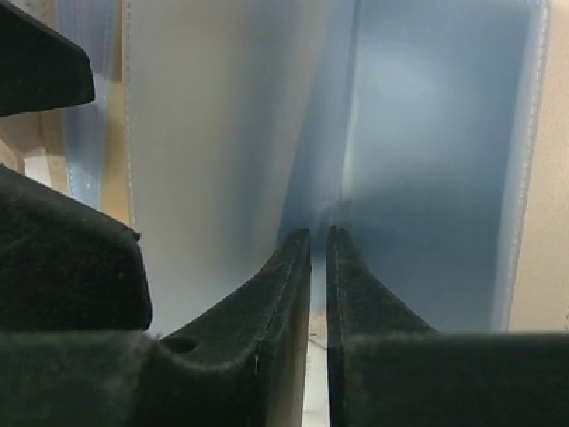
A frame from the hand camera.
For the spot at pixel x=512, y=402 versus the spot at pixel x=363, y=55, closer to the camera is the spot at pixel x=512, y=402.
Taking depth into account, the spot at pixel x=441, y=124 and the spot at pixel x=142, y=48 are 80 millimeters apart.
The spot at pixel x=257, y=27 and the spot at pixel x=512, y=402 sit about 123 millimeters from each other.
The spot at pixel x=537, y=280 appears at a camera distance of 136 millimeters.
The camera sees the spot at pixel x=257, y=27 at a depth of 138 millimeters.
